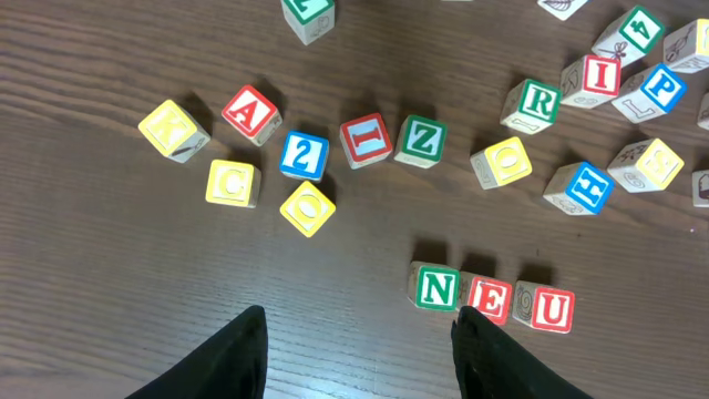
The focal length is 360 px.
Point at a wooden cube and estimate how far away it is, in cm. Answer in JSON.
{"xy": [543, 305], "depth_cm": 26.1}
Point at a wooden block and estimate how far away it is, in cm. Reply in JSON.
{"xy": [249, 112], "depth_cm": 25.4}
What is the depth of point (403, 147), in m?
0.260
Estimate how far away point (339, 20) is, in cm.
29.4
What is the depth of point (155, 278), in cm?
27.2
